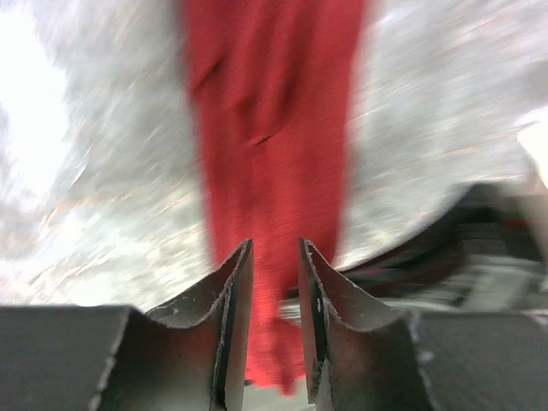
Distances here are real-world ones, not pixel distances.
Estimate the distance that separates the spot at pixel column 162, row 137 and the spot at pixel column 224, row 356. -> about 12.8 cm
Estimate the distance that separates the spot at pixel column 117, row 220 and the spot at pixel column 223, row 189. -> about 5.9 cm
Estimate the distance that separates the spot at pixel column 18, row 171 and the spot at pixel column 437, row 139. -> about 26.4 cm
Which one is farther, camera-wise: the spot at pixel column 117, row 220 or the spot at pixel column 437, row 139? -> the spot at pixel column 437, row 139
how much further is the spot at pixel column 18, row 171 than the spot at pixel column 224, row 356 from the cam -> about 7.7 cm
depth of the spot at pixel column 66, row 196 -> about 16.4 cm
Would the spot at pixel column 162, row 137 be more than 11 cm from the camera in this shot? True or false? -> true
